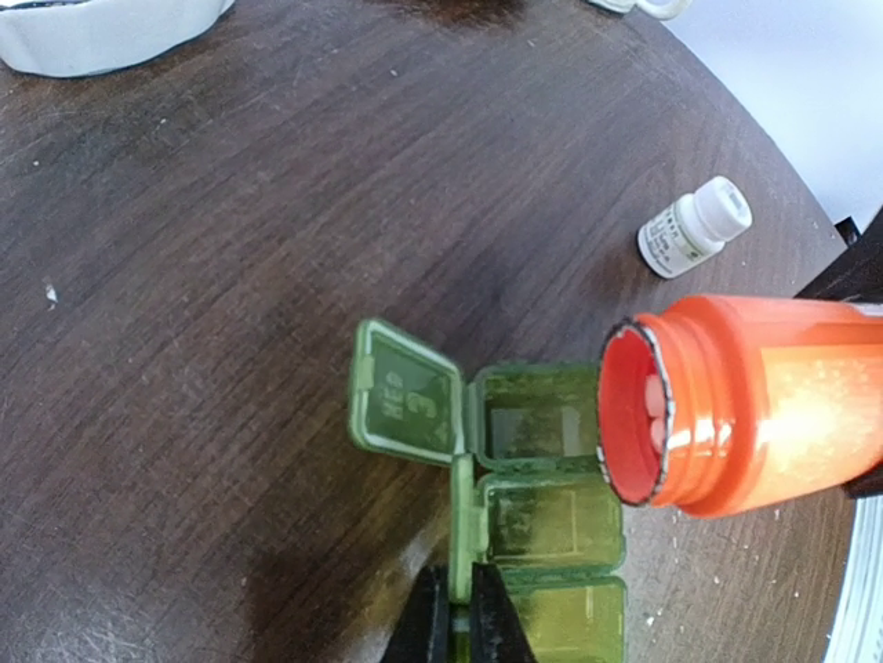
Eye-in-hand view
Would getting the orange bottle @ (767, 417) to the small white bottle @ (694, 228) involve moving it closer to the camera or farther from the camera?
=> farther
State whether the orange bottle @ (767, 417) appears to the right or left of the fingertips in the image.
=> right
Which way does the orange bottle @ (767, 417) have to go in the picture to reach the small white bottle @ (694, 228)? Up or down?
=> up
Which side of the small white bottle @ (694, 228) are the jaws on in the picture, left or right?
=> left
